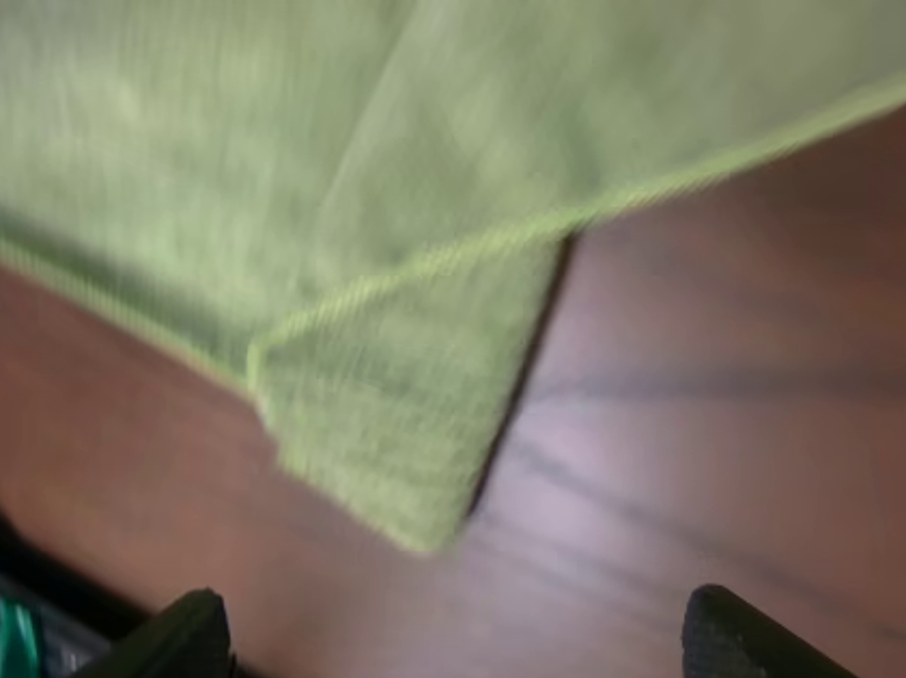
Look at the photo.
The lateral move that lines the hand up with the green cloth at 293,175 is 4 centimetres to the left.
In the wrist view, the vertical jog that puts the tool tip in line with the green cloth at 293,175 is 4 centimetres up.
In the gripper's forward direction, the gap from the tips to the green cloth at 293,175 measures 13 centimetres.
